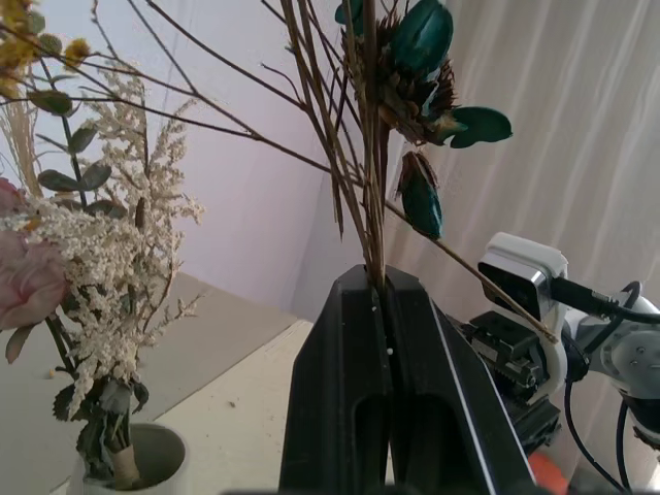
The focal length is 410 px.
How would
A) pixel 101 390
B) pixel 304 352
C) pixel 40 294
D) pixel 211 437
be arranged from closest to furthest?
pixel 304 352
pixel 40 294
pixel 101 390
pixel 211 437

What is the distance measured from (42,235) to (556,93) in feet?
4.895

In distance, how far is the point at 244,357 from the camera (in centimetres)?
60.1

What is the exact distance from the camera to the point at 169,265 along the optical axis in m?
0.210

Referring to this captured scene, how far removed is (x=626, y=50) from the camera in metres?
1.202

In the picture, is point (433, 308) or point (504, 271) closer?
point (433, 308)

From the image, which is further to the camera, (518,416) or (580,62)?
(580,62)

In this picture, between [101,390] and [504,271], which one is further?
[504,271]

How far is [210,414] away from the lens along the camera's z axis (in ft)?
1.522

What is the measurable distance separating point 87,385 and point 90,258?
6.2 cm

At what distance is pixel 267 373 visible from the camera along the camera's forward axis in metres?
0.576

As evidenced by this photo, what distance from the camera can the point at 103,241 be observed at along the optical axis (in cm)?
17.3

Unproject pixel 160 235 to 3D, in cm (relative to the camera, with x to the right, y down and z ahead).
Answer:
(-8.4, -0.7, 20.0)

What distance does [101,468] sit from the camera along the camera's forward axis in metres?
0.214

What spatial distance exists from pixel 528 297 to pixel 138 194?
217mm

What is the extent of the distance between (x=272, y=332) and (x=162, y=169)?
53.8cm

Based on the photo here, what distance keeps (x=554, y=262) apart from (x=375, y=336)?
0.678 ft

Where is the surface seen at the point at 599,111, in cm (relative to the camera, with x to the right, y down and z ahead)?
(83.5, -43.3, 124.9)

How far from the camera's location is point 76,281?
16.9 cm

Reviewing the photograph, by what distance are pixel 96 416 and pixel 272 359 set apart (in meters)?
0.426

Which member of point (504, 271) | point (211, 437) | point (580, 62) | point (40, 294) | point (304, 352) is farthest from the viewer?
point (580, 62)

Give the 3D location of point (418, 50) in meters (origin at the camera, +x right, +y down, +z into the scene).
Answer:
(0.018, -0.042, 0.084)

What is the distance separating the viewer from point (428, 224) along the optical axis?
10.2 centimetres
